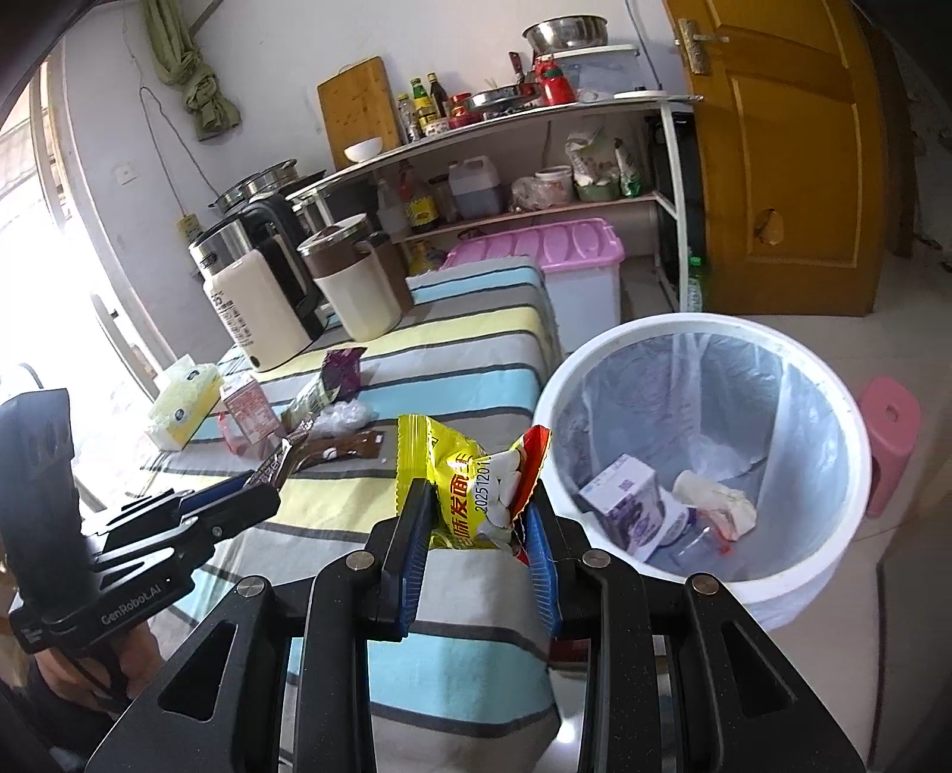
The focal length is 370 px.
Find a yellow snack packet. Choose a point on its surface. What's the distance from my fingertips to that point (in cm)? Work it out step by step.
Where the fingertips would meet: at (476, 500), depth ≈ 12.9 cm
Yellow snack packet: at (484, 489), depth ≈ 10.6 cm
Forward = object depth - fingertip depth = 10.6 - 12.9 = -2.3 cm
Right of the fingertips ≈ 0.2 cm
Down from the fingertips ≈ -1.0 cm
Total distance = √(forward² + right² + down²) = √((-2.3)² + 0.2² + (-1.0)²) = 2.5 cm
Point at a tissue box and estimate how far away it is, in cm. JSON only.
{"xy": [623, 492], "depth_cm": 24.3}
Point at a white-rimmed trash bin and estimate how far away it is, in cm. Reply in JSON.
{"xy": [725, 398], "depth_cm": 28.8}
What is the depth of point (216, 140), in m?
1.097
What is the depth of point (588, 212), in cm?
110.3
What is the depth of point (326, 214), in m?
0.962
